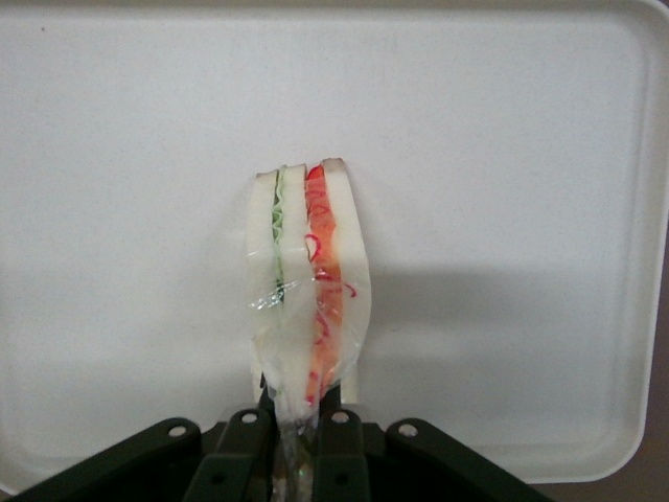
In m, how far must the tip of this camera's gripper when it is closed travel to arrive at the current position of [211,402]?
0.098

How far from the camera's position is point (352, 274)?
0.161m

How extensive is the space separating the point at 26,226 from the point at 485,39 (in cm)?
26.2

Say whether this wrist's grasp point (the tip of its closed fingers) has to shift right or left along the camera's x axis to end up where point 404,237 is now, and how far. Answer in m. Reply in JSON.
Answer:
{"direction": "right", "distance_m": 0.049}

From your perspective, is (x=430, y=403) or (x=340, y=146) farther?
(x=430, y=403)

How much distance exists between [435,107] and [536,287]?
0.115m

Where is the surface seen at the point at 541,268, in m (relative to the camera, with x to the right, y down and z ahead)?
(0.115, 0.007, 0.227)

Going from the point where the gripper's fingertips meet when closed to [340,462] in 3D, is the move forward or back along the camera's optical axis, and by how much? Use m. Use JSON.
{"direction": "back", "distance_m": 0.073}

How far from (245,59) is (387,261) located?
129 millimetres

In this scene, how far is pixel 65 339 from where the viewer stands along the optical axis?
226 millimetres

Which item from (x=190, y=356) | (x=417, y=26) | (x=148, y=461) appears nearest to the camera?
(x=148, y=461)

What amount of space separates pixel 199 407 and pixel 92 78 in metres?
0.186

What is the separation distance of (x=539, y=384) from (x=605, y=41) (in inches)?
7.50

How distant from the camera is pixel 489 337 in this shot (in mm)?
232

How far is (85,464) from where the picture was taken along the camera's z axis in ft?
0.319

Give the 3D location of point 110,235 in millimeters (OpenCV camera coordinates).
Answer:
(-123, -11, 218)

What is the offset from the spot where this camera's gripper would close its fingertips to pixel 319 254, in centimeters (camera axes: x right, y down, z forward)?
(0.5, -5.3, 0.1)

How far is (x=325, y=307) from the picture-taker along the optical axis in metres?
0.153

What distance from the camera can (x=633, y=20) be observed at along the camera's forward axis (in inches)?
8.23

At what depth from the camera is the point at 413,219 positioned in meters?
0.221

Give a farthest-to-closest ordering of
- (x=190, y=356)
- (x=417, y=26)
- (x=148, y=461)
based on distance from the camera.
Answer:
(x=190, y=356) > (x=417, y=26) > (x=148, y=461)

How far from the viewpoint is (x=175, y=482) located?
105 millimetres

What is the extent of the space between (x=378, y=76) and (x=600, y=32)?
117 millimetres

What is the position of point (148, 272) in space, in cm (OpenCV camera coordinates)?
(-10.3, 0.9, 22.2)

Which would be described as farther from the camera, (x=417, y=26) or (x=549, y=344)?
(x=549, y=344)

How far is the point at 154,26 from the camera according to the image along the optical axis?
0.203m

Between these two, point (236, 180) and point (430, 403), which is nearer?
point (236, 180)
